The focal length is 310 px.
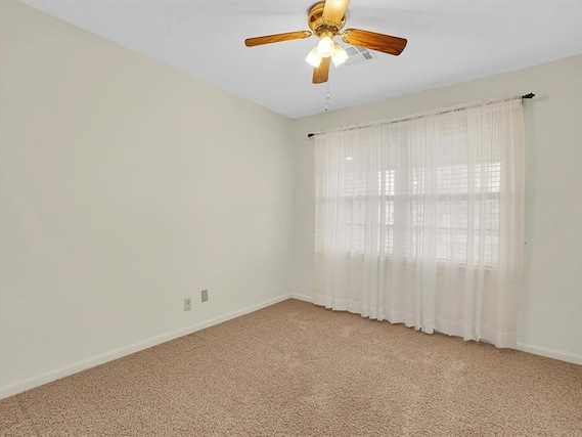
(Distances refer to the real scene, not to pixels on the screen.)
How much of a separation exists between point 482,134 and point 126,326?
345 cm

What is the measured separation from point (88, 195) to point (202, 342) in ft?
5.02

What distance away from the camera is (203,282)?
10.2 ft

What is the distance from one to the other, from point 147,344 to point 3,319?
1.03m

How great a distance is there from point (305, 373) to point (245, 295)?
1468 millimetres

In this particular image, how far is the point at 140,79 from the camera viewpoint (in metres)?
2.56

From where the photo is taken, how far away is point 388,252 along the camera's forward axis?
3.38m

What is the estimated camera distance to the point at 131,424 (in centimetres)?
169

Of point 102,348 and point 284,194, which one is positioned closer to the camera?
point 102,348

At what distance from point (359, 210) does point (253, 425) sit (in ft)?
8.05

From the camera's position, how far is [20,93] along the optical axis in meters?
1.94

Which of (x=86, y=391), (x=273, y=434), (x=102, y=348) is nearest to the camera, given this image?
(x=273, y=434)

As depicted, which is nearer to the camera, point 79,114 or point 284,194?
point 79,114

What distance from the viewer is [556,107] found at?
2.55 m

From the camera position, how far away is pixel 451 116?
297 centimetres

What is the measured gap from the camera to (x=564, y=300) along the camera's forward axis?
8.28ft

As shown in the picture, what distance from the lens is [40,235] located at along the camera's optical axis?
2.03 metres

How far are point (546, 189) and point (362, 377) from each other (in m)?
2.13

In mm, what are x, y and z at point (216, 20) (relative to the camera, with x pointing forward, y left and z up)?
(2087, 503, 1326)

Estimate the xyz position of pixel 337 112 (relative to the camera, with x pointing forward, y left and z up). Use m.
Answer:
(3.82, -0.56, 1.30)

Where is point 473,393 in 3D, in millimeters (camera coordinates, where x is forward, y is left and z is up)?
(2042, -1183, -1137)

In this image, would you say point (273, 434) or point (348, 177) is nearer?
point (273, 434)

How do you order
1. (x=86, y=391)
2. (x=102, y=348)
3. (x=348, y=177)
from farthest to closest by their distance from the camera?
(x=348, y=177) > (x=102, y=348) > (x=86, y=391)
